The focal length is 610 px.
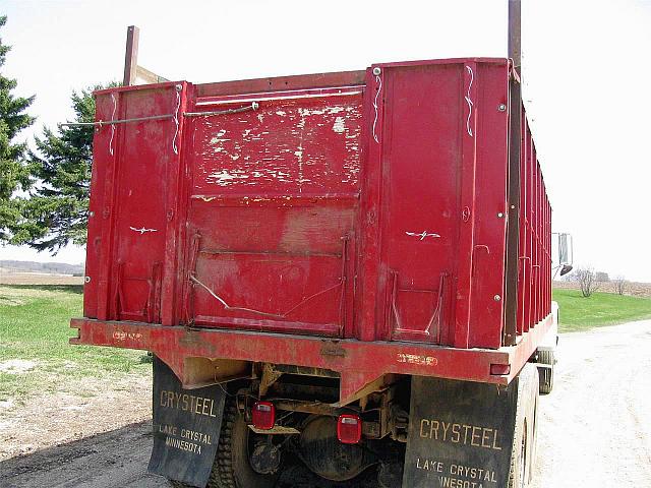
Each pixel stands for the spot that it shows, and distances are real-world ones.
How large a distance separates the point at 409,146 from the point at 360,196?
0.42 m

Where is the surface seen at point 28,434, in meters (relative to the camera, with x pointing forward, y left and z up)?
(6.77, 3.26, -2.10)

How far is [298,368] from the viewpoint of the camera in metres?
4.16

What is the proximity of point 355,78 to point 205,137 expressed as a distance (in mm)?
1120

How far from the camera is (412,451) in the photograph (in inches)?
153

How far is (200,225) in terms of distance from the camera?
4.21 metres

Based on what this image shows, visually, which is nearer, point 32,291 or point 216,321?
point 216,321

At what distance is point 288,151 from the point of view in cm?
400

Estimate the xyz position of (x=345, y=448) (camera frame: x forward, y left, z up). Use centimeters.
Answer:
(470, -15, -157)

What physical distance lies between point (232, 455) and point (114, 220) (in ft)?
6.58

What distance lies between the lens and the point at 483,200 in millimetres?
3529

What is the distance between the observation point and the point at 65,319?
20.5 metres

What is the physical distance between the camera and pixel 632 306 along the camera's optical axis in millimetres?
44469

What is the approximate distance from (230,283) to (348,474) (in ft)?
6.05

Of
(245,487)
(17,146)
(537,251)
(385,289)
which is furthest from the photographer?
(17,146)

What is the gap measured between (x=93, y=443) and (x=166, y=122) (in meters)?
3.96

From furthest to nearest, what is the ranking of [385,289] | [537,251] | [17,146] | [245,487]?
[17,146] > [537,251] > [245,487] > [385,289]

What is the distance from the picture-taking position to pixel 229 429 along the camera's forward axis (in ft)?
15.6

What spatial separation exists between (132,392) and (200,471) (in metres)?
5.23

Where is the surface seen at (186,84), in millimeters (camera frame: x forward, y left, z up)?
(4270, 965, 1106)

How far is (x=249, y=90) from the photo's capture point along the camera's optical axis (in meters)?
4.18

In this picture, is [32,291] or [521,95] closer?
[521,95]
